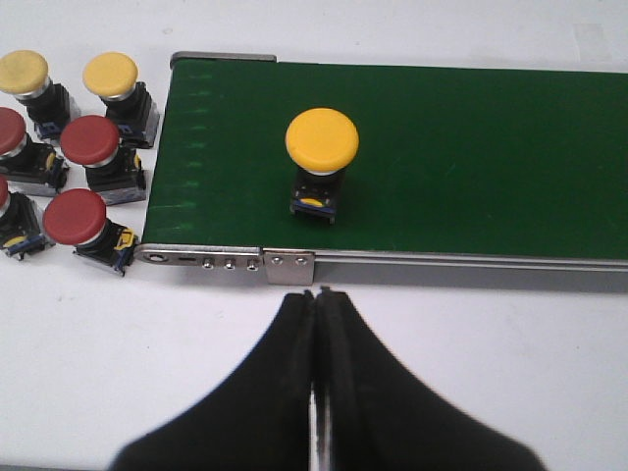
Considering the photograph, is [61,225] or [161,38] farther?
[161,38]

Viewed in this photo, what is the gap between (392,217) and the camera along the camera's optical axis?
31.5 cm

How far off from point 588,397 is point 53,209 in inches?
15.07

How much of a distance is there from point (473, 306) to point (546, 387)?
72 mm

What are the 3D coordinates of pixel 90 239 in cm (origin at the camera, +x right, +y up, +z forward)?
(-14.2, -1.7, 30.8)

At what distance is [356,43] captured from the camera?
0.47 meters

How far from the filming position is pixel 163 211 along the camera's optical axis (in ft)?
1.03

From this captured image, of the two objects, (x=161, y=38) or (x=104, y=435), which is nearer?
(x=104, y=435)

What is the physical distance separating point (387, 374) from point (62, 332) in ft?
1.10

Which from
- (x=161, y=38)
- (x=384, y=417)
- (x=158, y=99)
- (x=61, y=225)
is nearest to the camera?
(x=384, y=417)

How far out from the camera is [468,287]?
372 mm

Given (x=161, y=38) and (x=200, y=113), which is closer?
(x=200, y=113)

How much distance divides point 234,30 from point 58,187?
0.22 meters

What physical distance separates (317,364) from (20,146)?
0.31 m

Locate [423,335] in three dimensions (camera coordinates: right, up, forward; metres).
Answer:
(0.080, -0.090, 0.356)

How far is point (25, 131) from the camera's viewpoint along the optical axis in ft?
1.09

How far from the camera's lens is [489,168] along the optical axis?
333 millimetres

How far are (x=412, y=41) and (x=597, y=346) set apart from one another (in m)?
0.31

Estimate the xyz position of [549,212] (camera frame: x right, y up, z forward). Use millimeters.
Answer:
(155, 1, 320)

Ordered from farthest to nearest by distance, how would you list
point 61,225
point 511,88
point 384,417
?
point 511,88, point 61,225, point 384,417

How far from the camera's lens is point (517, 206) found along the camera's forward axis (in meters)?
0.32

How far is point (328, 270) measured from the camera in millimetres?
374

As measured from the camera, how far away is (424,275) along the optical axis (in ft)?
1.23
